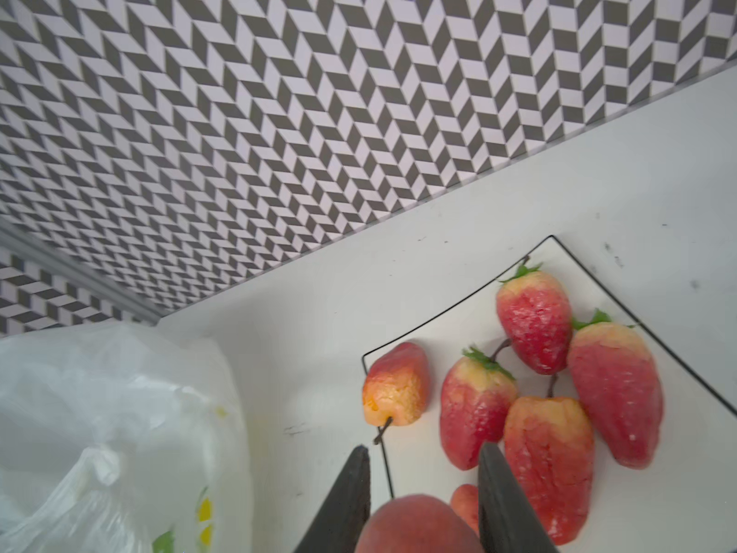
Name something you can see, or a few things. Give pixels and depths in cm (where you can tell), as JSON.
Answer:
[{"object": "peach-like fruit", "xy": [415, 525]}, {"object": "small stemmed fruit", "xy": [396, 383], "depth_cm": 22.5}, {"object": "strawberries", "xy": [614, 392], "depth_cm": 14.2}, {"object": "plate", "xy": [719, 479], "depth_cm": 13.6}]

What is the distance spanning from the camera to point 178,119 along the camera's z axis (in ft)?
1.42

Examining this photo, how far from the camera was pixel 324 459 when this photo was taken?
0.29m

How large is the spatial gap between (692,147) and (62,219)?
34.11 inches

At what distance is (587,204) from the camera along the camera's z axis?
281mm

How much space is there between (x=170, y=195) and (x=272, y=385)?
0.33 metres

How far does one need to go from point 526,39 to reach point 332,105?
8.94 inches

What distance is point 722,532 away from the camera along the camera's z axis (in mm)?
125

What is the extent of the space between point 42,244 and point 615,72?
92.5cm

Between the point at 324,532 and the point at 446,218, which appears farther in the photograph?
the point at 446,218

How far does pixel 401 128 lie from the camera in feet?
1.31

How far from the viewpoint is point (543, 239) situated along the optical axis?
264mm

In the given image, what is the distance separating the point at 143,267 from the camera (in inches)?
25.64

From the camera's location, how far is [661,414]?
141mm

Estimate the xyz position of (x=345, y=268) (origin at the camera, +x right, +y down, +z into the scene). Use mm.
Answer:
(-27, -9, 445)

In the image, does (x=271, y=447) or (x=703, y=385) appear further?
(x=271, y=447)

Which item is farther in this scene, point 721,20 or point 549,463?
point 721,20

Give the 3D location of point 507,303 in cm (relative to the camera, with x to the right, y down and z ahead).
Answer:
(10.4, 1.9, 21.6)
